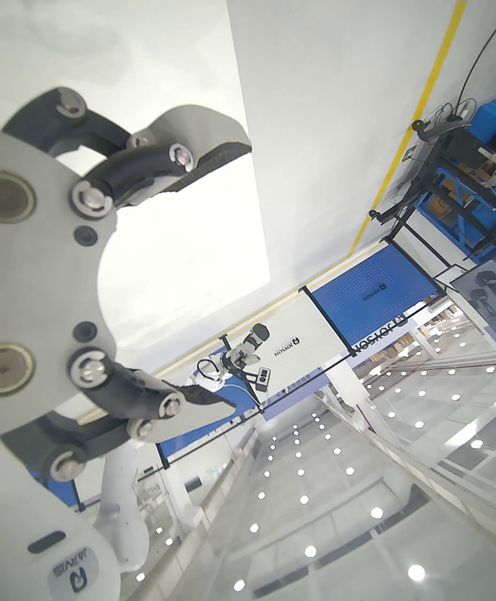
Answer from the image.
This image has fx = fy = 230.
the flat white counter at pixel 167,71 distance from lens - 0.23 m
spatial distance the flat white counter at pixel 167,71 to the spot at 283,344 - 3.17 m
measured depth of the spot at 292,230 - 1.94 m
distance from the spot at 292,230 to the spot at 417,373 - 6.16 m
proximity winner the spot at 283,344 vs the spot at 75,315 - The spot at 75,315
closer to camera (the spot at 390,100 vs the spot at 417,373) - The spot at 390,100
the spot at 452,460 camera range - 3.47 m
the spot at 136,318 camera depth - 0.68 m
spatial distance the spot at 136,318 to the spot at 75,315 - 0.69 m
